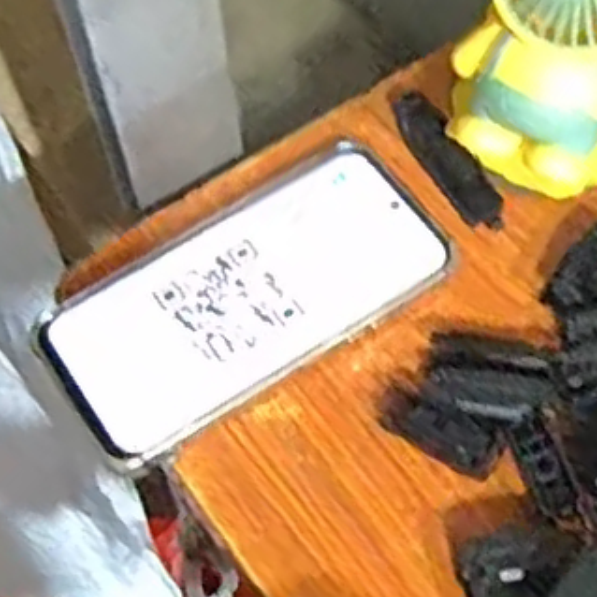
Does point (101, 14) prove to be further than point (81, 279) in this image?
No

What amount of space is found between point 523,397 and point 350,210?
0.361 ft

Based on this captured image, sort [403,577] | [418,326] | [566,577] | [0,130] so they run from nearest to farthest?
[566,577], [403,577], [418,326], [0,130]

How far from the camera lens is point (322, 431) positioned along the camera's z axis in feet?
1.40

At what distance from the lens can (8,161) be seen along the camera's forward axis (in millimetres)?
635

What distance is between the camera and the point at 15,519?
26.23 inches

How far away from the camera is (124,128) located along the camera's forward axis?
45.2 centimetres

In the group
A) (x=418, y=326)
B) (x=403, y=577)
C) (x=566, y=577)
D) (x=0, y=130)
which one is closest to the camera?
(x=566, y=577)

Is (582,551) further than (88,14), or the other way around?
(88,14)

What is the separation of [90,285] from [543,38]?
20.6 centimetres

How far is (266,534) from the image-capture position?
1.328 feet

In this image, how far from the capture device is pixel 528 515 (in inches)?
15.51

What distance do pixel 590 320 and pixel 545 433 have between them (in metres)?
0.05

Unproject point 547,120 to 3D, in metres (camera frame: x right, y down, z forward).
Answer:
(0.090, -0.064, 0.398)

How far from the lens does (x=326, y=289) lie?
447 millimetres

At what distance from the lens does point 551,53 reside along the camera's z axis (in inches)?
15.15

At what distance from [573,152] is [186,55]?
0.521ft

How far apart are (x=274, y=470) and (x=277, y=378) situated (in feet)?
0.12

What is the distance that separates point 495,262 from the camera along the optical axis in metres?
0.46

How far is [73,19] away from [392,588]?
0.786 ft

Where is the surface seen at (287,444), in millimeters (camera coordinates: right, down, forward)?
(-4, 57, 424)

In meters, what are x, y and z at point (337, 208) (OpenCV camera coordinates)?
(0.017, -0.038, 0.464)

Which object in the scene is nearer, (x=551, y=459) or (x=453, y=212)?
(x=551, y=459)
